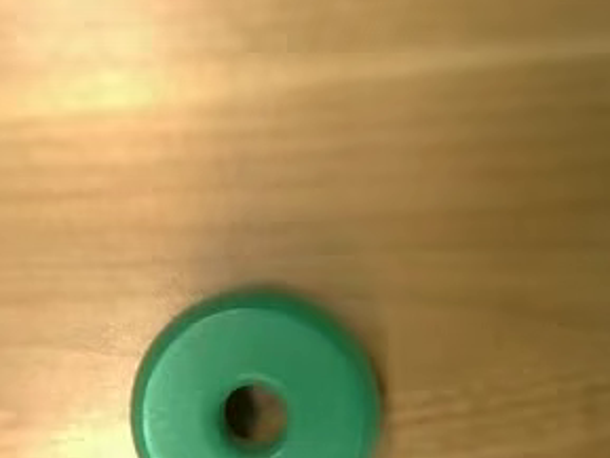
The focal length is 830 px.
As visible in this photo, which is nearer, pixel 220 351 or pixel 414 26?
pixel 220 351

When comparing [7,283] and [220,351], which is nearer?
[220,351]

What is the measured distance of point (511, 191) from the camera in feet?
0.671

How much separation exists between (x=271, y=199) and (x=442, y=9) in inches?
2.48

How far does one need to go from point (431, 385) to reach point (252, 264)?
53mm

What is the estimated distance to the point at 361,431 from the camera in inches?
7.19

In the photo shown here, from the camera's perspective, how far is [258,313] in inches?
7.28

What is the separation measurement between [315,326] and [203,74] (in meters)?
0.070

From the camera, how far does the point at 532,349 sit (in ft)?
0.661

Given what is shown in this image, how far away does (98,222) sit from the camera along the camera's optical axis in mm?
207

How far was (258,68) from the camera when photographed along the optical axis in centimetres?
20.9

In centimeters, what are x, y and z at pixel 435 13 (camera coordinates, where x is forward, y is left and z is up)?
(20.8, -3.2, 5.3)

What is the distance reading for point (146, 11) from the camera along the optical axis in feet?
0.691

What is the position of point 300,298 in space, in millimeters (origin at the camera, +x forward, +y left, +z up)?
(204, 1, -17)

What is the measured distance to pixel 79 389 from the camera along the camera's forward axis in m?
0.204

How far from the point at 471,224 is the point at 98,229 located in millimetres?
93

